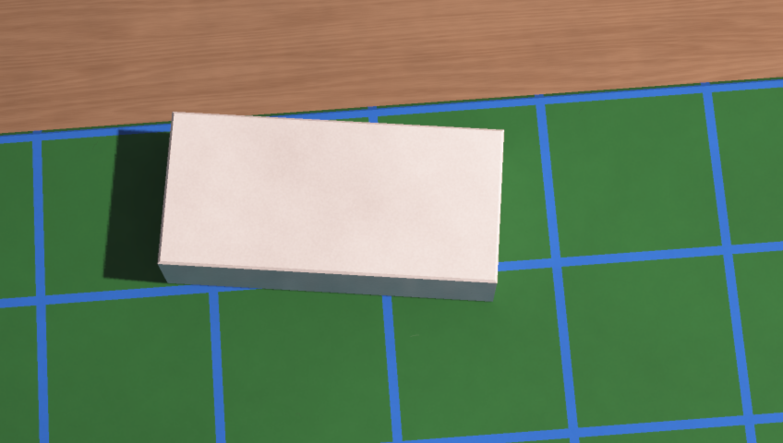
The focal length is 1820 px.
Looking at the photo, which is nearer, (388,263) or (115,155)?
(388,263)

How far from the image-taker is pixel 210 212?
58.1cm

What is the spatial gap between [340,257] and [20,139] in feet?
0.40

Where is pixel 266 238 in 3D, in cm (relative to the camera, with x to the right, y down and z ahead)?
(-4.0, 0.5, 57.9)

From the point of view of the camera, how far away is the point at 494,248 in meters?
0.58

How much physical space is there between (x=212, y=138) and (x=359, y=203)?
0.171 ft

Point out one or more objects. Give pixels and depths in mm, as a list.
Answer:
- box [331, 206]: 581 mm

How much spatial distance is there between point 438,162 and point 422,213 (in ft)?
0.06

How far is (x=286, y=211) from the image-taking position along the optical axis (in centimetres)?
58.1

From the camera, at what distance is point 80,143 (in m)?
0.62

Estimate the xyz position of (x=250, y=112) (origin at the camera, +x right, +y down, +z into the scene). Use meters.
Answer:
(-0.116, -0.090, 1.506)

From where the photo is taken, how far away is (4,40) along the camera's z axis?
1.52m

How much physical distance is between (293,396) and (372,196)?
0.07m

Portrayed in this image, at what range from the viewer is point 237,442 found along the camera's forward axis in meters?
0.59

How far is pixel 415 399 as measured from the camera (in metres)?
0.59

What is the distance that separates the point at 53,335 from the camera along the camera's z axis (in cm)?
59.9
